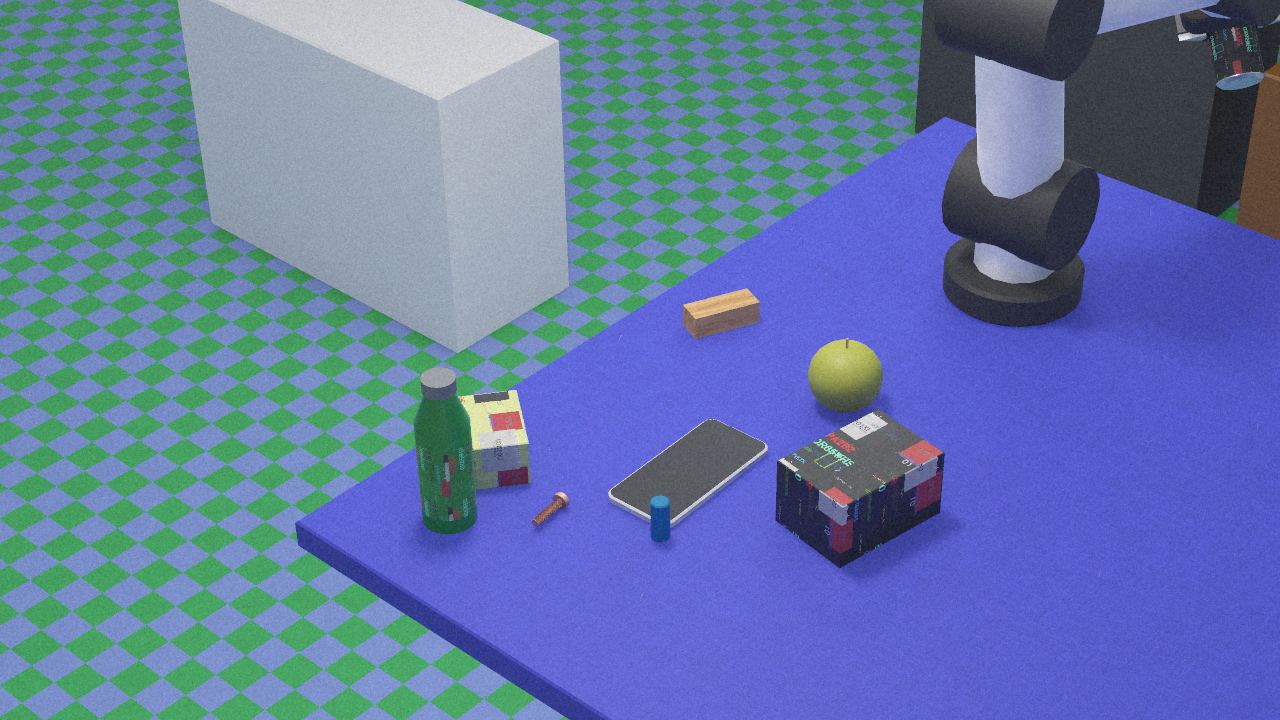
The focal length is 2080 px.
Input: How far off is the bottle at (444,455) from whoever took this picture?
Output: about 1.8 m
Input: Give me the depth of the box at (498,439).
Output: about 1.9 m
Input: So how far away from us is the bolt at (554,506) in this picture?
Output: about 1.8 m
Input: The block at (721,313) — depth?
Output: about 2.1 m
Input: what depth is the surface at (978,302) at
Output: about 2.1 m
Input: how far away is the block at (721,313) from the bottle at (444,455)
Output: about 0.4 m
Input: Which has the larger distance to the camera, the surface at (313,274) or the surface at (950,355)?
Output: the surface at (313,274)
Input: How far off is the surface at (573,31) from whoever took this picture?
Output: about 4.5 m
